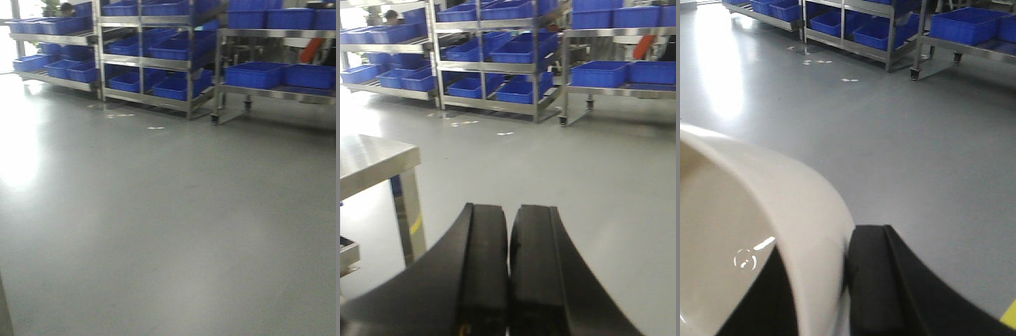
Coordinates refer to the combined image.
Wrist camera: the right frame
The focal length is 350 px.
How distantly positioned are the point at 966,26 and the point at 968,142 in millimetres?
1019

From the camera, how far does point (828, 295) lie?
0.09 meters

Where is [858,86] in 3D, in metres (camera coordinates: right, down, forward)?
(0.091, -0.686, 2.895)

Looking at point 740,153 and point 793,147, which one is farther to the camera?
point 793,147

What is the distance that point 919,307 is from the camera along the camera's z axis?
7.3 cm

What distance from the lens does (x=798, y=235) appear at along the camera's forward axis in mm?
91

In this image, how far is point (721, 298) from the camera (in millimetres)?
180

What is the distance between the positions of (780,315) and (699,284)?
13.0 cm

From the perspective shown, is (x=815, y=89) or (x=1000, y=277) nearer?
(x=1000, y=277)

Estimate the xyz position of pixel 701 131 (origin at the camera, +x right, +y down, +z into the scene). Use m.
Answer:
(-0.048, -0.012, 0.113)

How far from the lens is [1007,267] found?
4.524 feet

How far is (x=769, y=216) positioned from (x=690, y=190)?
0.12m

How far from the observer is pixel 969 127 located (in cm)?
232.7

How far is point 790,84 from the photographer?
2.93 m

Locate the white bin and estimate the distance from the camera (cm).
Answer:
(717, 231), 19.1 cm

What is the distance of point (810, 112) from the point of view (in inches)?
97.70

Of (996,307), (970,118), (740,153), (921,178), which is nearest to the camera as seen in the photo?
(740,153)

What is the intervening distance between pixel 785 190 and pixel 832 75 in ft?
10.22
